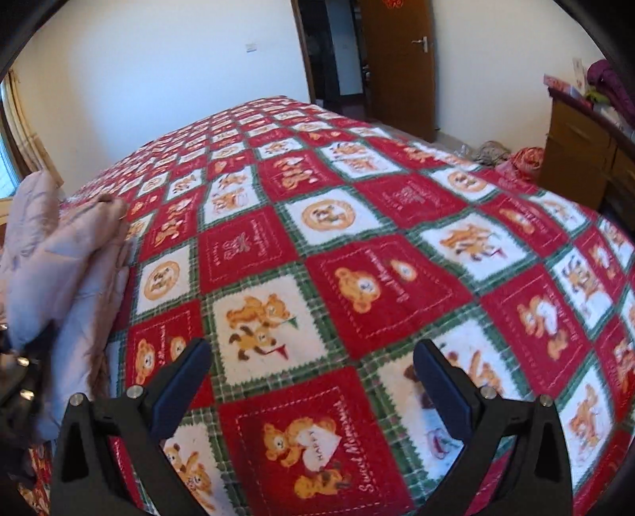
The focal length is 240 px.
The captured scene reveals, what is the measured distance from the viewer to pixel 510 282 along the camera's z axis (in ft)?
0.47

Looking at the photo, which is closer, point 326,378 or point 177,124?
point 326,378

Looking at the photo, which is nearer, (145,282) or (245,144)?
(145,282)

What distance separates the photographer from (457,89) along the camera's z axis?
120.9 centimetres

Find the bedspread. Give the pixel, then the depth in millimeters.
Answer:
(356, 237), 208 millimeters

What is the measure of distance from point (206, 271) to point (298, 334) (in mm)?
113

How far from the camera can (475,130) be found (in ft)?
4.21

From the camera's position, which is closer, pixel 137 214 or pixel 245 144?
pixel 137 214

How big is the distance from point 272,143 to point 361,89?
397.4 centimetres

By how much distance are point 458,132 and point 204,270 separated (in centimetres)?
210.5

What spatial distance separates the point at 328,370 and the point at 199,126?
3.185 ft

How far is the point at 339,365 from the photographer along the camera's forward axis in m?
0.14

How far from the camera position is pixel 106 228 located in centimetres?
20.4

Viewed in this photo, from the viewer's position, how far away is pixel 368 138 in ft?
1.16

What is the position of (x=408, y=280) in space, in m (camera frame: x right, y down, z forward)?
(0.074, 0.007, 0.169)

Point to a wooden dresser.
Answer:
(587, 154)

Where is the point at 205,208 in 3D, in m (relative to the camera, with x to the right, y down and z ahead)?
(-0.133, -0.081, 0.294)

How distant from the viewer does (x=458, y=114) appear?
1.34 meters

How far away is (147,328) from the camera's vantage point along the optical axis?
0.600ft

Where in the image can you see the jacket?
(67, 262)
